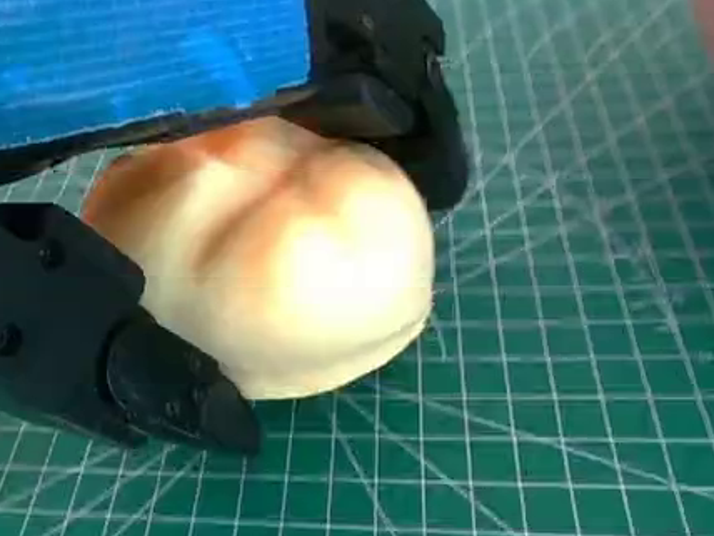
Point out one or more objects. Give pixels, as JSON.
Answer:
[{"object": "pale bread roll", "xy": [276, 249]}]

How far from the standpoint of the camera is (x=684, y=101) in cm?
19.6

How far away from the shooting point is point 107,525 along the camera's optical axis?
0.136 m

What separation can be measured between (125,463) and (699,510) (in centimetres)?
11.5

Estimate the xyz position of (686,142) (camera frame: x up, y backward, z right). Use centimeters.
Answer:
(3.4, -18.5, 8.9)

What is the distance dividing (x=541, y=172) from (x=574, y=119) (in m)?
0.025

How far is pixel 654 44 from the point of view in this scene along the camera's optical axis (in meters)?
0.214

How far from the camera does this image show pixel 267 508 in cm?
13.6

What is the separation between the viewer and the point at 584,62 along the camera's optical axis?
0.213m

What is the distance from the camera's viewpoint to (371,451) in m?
0.142

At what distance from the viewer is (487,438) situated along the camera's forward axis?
0.141 metres

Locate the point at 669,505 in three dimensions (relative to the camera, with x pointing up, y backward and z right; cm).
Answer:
(-4.4, -13.0, 5.8)

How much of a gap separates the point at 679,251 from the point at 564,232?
1.03 inches

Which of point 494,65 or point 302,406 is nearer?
point 302,406

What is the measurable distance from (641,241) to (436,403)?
0.066 metres

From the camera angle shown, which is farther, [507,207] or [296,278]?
[507,207]

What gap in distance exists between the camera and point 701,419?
0.139m
